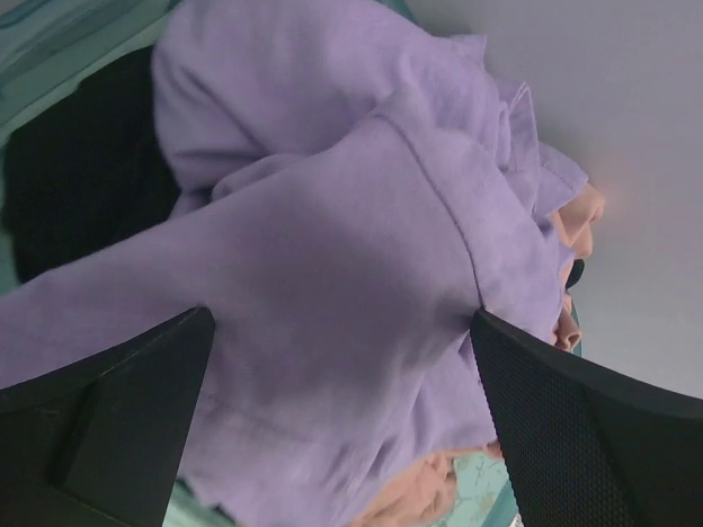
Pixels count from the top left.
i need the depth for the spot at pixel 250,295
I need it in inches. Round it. The spot at pixel 250,295 sits about 6 in away.
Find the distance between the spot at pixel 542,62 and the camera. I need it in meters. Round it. 0.22 m from the camera.
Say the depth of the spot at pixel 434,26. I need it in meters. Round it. Approximately 0.24 m.
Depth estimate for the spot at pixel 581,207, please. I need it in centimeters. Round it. Looks like 24 cm.
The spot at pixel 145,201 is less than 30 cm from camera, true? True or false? True.
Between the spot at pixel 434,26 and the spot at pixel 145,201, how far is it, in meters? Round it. approx 0.17 m
